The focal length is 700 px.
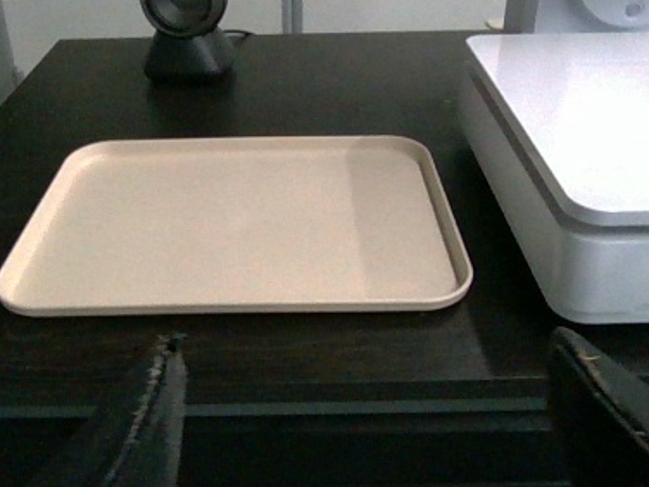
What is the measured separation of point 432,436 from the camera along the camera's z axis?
40.6cm

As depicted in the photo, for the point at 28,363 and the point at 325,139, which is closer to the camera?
the point at 28,363

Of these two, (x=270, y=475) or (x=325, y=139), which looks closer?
(x=270, y=475)

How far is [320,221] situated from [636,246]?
0.219m

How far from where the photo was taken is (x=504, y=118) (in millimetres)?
488

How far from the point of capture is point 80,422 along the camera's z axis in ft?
0.243

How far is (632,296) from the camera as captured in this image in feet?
1.261

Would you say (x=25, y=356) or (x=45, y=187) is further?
(x=45, y=187)

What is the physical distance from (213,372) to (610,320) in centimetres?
22.3

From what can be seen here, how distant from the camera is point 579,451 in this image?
0.304 ft

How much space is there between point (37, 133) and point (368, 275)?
0.375m

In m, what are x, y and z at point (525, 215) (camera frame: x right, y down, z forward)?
(0.125, -0.019, 0.438)

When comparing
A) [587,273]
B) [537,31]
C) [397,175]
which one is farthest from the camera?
[537,31]

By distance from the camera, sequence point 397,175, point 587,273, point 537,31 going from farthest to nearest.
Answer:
1. point 537,31
2. point 397,175
3. point 587,273

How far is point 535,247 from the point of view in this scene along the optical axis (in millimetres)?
422

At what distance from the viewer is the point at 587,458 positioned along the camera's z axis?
0.298 ft

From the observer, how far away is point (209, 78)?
735 millimetres

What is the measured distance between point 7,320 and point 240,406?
0.524 ft

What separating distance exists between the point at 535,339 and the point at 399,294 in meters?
0.085

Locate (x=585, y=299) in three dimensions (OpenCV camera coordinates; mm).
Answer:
(142, 30, 386)

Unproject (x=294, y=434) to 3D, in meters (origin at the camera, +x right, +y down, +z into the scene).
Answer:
(-0.018, 0.109, 0.406)

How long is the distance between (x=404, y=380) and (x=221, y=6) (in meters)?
0.486

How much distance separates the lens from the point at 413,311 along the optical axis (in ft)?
1.421
